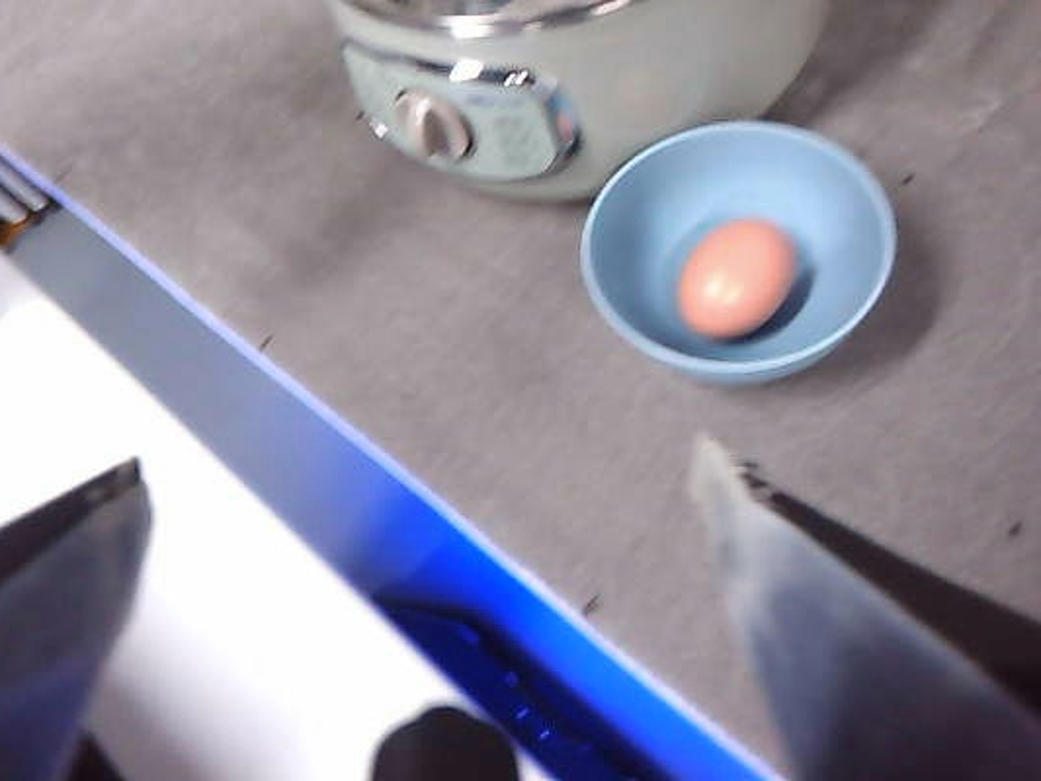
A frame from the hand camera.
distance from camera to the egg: 37.0 centimetres
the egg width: 4.3 centimetres
